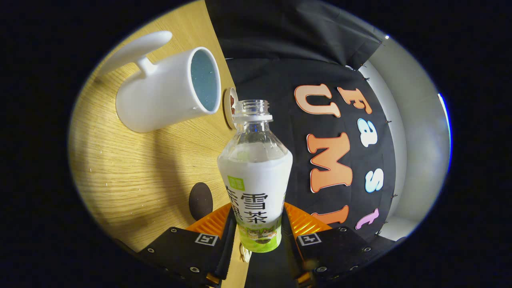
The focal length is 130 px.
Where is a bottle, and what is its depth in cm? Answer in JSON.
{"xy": [255, 160], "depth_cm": 8.0}
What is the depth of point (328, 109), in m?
0.718
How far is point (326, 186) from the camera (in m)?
0.623
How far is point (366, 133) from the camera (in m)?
0.700
